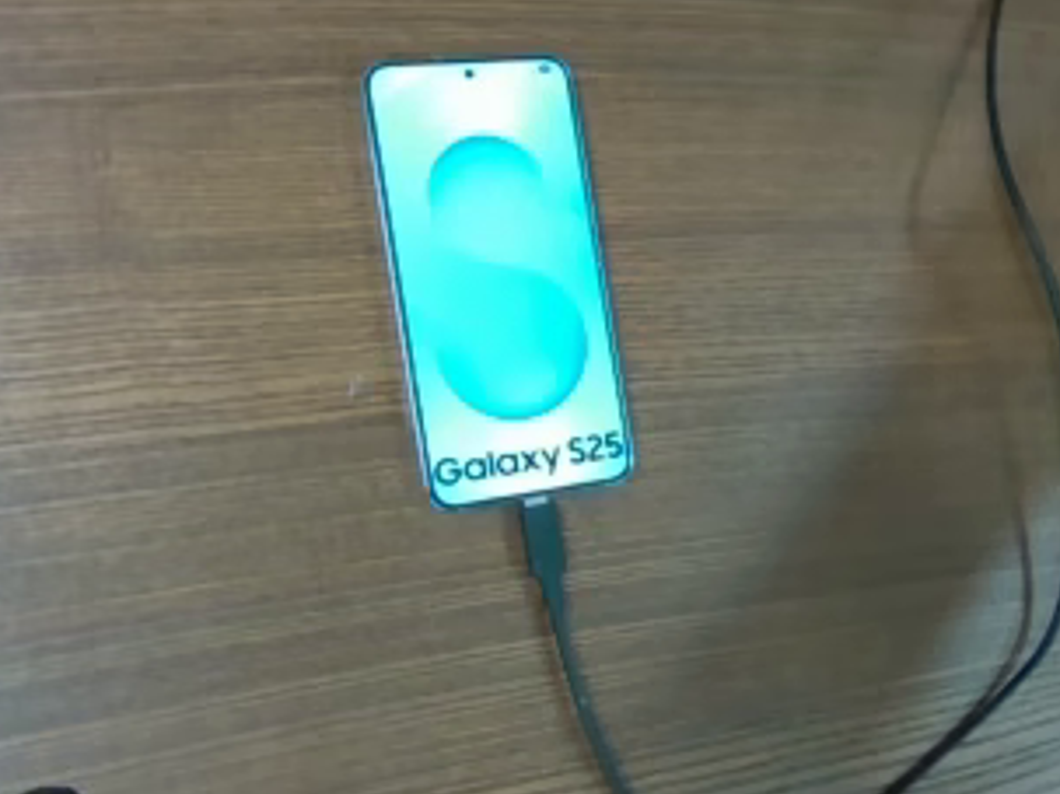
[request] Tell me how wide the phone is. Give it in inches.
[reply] Roughly 2.7 inches
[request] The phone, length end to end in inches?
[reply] Roughly 5.7 inches
